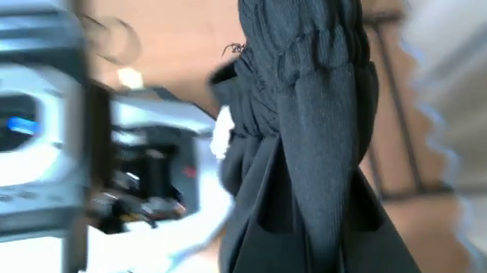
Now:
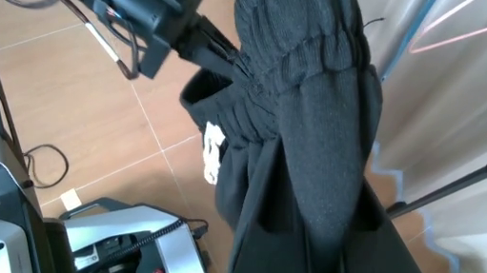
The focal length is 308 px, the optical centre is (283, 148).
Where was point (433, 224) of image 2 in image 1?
[471, 217]
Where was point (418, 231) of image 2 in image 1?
[452, 219]
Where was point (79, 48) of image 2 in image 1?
out of view
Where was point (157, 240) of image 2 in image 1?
[197, 140]
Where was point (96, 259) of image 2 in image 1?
[144, 141]
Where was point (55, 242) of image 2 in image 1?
[106, 108]
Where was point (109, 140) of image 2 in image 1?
[177, 32]
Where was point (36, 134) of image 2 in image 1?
[115, 8]
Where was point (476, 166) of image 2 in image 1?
out of view
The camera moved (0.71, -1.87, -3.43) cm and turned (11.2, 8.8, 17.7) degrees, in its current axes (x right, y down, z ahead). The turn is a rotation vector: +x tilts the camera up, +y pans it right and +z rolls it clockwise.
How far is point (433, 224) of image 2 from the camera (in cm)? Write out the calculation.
Same point in image 1: (471, 217)
Lens distortion: small
With the camera's turn undone = (471, 217) rotated by (-11.2, -8.8, -17.7) degrees = (438, 221)
Shift in x = 438 - 433 = 5 px, too small to triangulate
Depth by eye ≈ 125.7 cm
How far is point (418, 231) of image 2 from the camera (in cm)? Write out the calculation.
Same point in image 1: (452, 219)
Lens distortion: small
With the camera's turn undone = (452, 219) rotated by (-11.2, -8.8, -17.7) degrees = (423, 229)
Shift in x = 423 - 418 = 5 px, too small to triangulate
Depth by eye ≈ 127.9 cm
